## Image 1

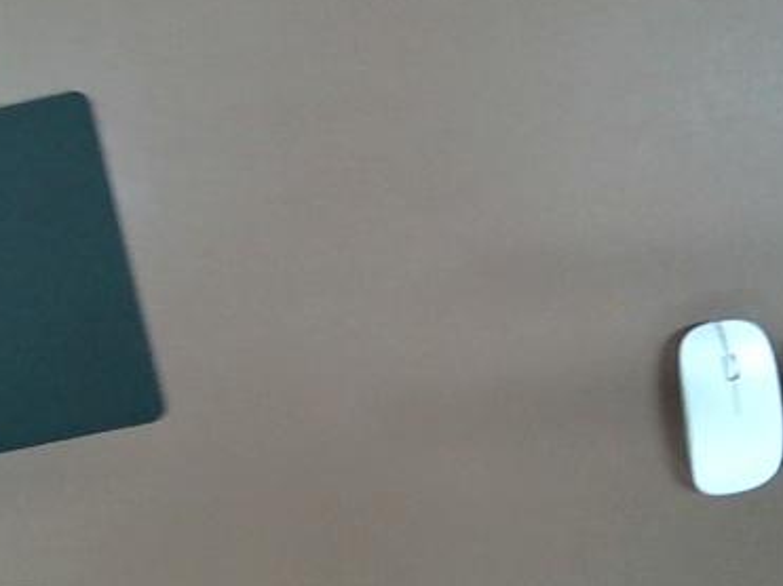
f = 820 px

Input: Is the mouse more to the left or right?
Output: Right
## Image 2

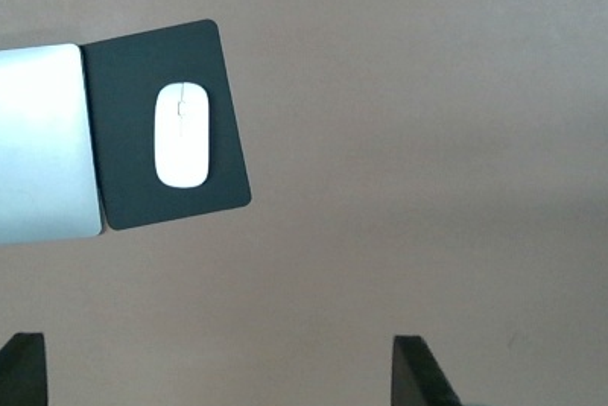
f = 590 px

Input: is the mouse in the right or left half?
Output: Left
